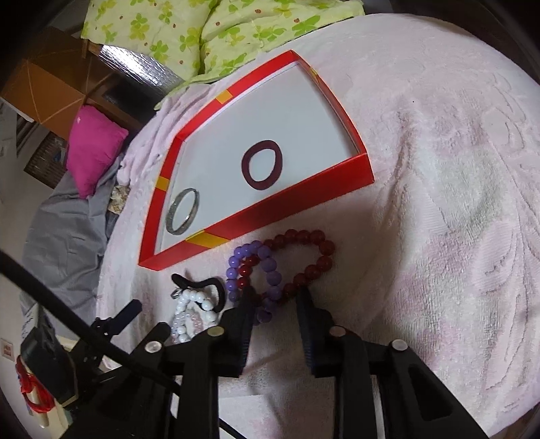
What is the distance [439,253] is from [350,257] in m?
0.053

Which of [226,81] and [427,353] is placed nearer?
[427,353]

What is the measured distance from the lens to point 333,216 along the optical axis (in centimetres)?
13.0

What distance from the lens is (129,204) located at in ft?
1.671

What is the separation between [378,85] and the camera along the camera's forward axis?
0.491 feet

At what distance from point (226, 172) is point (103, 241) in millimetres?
703

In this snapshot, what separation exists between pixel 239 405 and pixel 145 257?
20.4cm

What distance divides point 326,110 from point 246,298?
173mm

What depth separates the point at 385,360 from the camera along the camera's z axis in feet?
0.205

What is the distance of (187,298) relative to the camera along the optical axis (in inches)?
6.59

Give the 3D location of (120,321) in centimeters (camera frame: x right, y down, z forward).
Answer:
(-17.8, 9.7, 17.8)

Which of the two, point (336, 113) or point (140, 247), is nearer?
point (336, 113)

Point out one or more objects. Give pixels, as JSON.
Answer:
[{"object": "red-bead bracelet", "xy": [303, 266]}]

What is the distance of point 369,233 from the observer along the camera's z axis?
0.371 ft

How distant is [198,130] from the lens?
0.325 meters

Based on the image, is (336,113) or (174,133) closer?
(336,113)

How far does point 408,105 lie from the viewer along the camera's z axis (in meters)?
0.125

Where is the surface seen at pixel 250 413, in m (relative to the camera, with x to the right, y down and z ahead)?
(-0.018, 0.131, 0.114)
